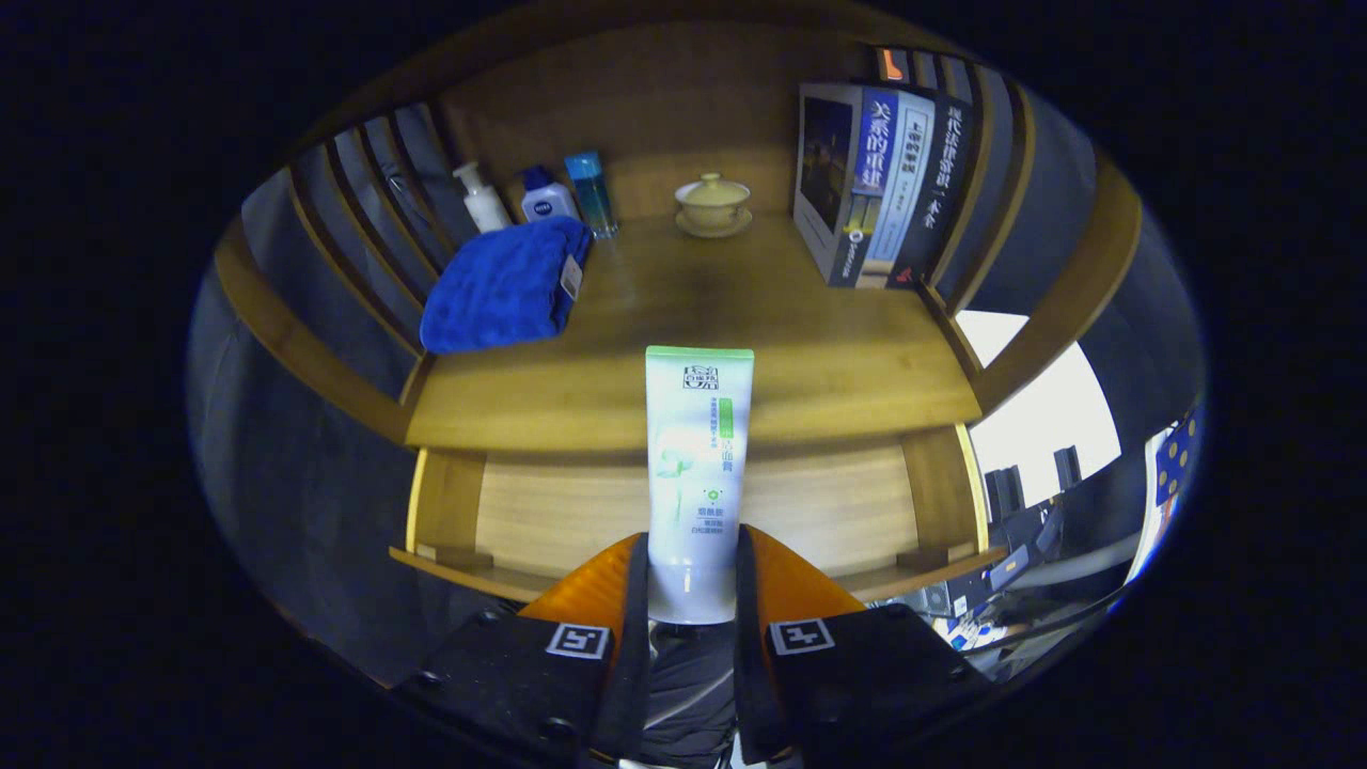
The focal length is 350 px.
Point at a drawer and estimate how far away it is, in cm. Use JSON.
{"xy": [555, 513], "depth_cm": 36.5}
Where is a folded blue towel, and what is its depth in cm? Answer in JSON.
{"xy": [502, 286], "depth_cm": 30.9}
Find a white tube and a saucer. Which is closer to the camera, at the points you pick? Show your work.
White tube: at (696, 459), depth ≈ 12.0 cm
Saucer: at (713, 233), depth ≈ 38.7 cm
Depths: 12.0 < 38.7
Answer: white tube
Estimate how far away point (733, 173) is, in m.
0.380
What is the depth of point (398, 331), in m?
0.270
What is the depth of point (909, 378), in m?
0.276
